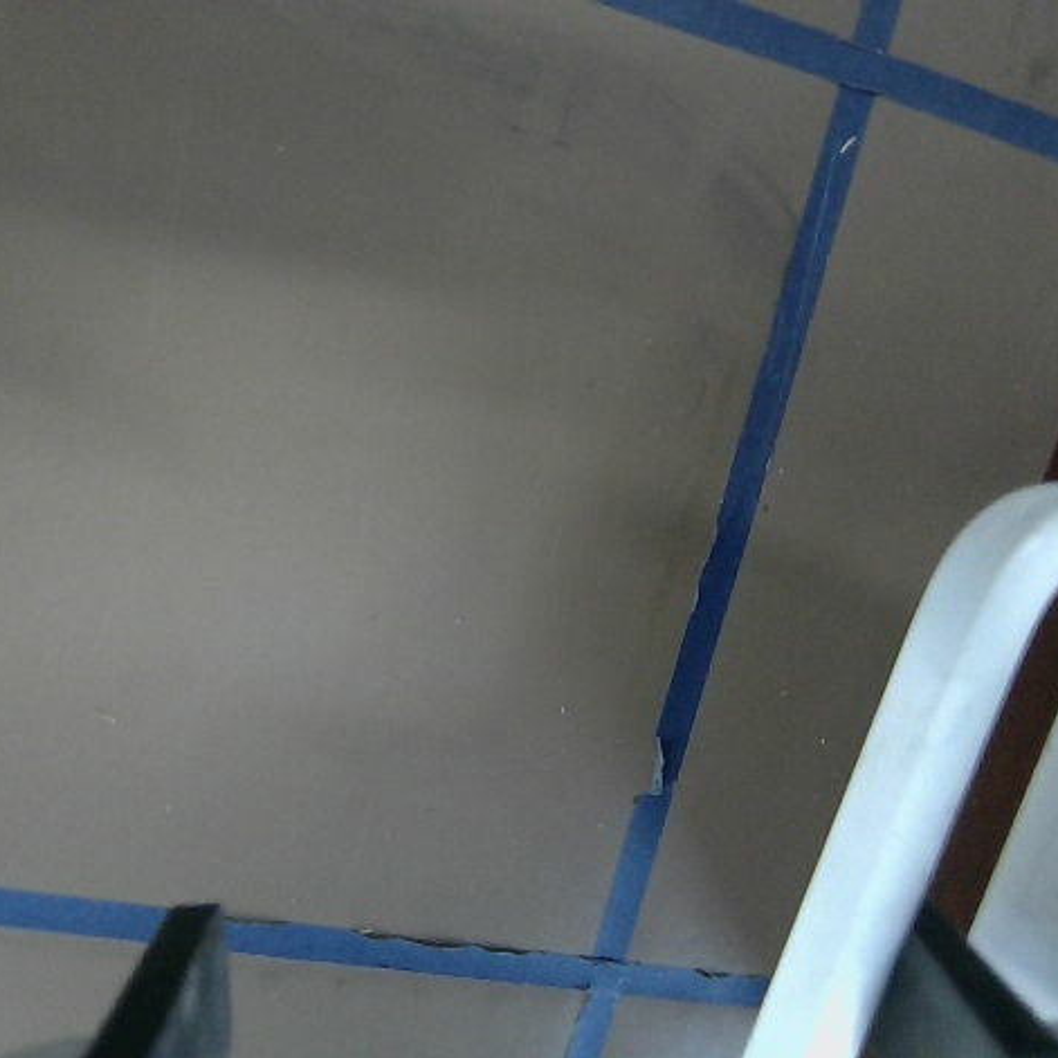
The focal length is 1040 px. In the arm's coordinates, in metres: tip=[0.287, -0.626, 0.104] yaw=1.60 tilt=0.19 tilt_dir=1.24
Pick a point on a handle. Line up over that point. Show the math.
Handle: pixel (915, 787)
Going straight down, the gripper lands at: (433, 700)
Error right in the picture ≈ 0.043 m
Error up in the picture ≈ 0.030 m (measured parallel to the ground, though from here the point appears below the landing spot)
Picture right, in the arm's axes = (cos(yaw), sin(yaw)) = (cos(1.60), sin(1.60)) = (-0.029, 1.000)
Picture up, in the arm's axes = (-sin(yaw), cos(yaw)) = (-1.000, -0.029)
Move = error right * picture right + error up * picture up = 0.043 * (-0.029, 1.000) + 0.030 * (-1.000, -0.029) = (-0.031, 0.042) m
Goal = tip + move = (0.287, -0.626) + (-0.031, 0.042) = (0.256, -0.584) m
Length of the move = sqrt((-0.031)^2 + 0.042^2) = 0.052 m
Lined up before moving (within 0.02 m)? 0.052 >= 0.02, so no
